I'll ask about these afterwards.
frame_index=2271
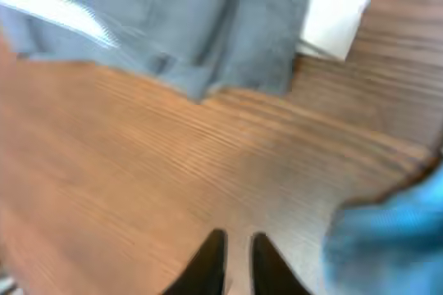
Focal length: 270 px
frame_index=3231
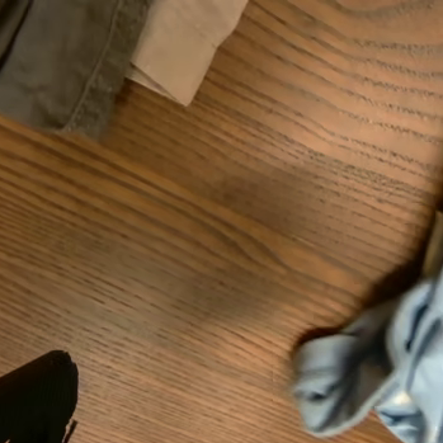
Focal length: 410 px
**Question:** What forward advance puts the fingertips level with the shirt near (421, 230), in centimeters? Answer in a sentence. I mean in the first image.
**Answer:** That'd be 3.7 centimetres.

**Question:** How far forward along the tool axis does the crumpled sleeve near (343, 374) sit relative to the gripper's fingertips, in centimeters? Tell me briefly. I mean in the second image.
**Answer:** Looks like 8.6 centimetres.

